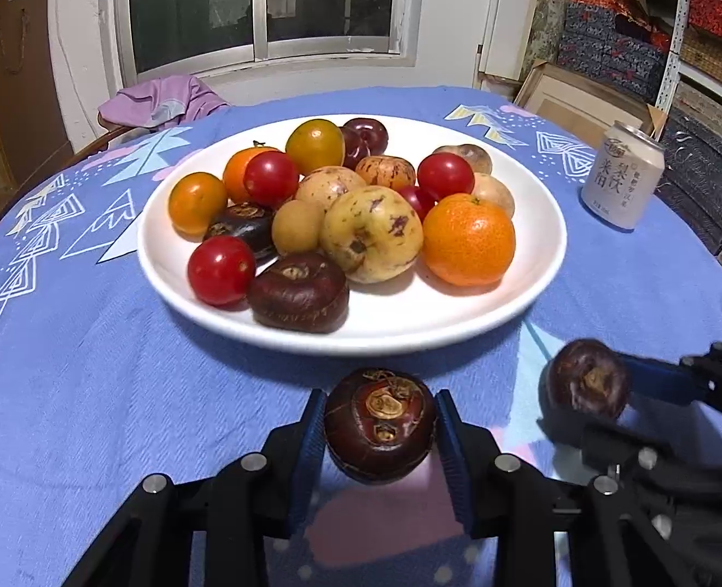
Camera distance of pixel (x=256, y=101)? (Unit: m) Looking through the camera, pixel (x=256, y=101) is about 1.066 m away.
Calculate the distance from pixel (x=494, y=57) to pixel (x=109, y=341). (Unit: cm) Pixel (x=109, y=341) lies at a distance from pixel (x=494, y=57) of about 157.0 cm.
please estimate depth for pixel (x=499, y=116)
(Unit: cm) Seen from the camera, pixel (x=499, y=116) lies at a depth of 40.2 cm.
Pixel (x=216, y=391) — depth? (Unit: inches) Relative to the camera, pixel (x=216, y=391) sits at a depth of 5.2 in.
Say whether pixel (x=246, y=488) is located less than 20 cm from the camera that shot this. Yes
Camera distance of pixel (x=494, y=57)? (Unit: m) Measured from the camera, pixel (x=494, y=57) is 1.095 m away.
